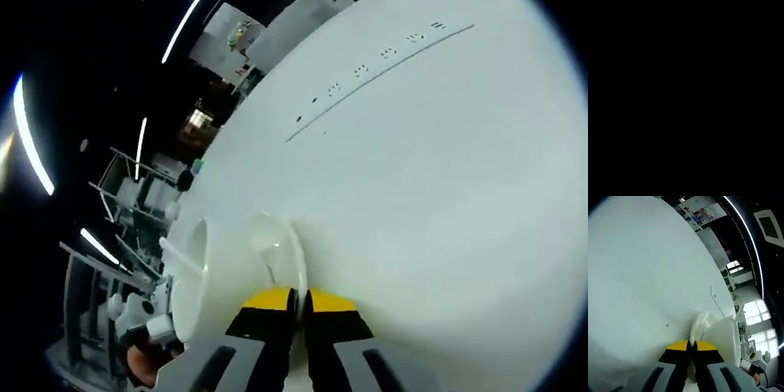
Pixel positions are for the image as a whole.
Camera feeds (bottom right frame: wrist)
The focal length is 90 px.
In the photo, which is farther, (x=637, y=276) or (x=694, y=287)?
(x=694, y=287)

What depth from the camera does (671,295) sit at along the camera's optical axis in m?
0.137

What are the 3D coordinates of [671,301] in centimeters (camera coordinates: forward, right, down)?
(13.2, -2.2, 1.2)

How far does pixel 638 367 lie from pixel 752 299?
242.63 inches

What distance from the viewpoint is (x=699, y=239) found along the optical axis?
0.609m

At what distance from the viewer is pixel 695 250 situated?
35.3cm

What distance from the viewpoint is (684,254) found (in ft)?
0.783

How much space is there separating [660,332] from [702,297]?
156mm

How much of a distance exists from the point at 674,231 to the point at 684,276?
0.204 metres

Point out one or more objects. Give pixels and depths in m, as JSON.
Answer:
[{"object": "white table", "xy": [634, 286], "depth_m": 0.089}]

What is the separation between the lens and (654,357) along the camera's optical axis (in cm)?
7.3

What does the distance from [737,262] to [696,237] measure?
19.425 feet

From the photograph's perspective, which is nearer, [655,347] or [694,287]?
[655,347]

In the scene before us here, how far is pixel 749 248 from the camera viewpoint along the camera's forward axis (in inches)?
123.94

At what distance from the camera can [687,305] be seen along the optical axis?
0.159 metres

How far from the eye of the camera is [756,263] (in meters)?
3.292

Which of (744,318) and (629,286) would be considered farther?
(744,318)

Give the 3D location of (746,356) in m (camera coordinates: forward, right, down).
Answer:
(1.052, 1.210, 1.213)
